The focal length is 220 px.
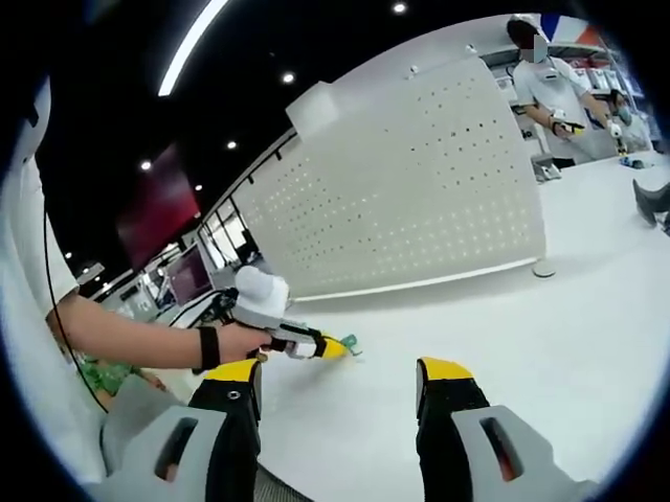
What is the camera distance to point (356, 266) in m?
0.508

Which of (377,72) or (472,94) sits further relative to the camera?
(377,72)

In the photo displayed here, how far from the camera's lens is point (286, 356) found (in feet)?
1.368

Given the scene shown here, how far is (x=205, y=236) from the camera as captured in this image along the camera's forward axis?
5951 millimetres

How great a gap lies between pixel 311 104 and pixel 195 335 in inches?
122.74

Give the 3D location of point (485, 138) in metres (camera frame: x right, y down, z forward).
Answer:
(0.233, -0.191, 0.256)

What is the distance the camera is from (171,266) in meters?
0.896

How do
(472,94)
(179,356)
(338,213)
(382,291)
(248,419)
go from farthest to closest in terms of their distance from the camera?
(382,291) → (338,213) → (472,94) → (179,356) → (248,419)

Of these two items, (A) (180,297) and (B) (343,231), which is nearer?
(B) (343,231)

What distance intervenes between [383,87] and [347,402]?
306.3cm

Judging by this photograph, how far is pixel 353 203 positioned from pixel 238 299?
0.941ft

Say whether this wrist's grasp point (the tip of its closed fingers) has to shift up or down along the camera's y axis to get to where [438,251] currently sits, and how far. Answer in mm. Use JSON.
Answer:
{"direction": "up", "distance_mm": 68}

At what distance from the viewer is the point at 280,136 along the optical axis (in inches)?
145.86

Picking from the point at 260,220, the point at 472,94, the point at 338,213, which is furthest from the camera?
the point at 260,220

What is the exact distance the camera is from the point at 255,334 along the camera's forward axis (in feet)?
0.862

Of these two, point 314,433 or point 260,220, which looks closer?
point 314,433

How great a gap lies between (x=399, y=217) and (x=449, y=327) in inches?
8.63

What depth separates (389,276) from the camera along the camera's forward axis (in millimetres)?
475

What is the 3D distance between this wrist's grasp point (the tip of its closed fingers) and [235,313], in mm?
198

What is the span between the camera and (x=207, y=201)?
493.3 centimetres

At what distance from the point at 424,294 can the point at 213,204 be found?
639.8 cm

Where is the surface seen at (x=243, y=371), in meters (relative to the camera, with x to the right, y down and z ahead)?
(-0.045, 0.054, 0.088)

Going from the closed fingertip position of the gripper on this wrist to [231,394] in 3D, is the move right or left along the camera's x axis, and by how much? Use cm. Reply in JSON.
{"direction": "left", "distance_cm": 5.4}

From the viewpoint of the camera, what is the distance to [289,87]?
2.558m

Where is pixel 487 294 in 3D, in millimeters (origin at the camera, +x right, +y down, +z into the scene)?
(245, 60, 303)

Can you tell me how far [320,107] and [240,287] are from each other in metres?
2.963

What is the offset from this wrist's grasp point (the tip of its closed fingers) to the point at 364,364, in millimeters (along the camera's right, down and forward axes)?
(28, 105, 177)
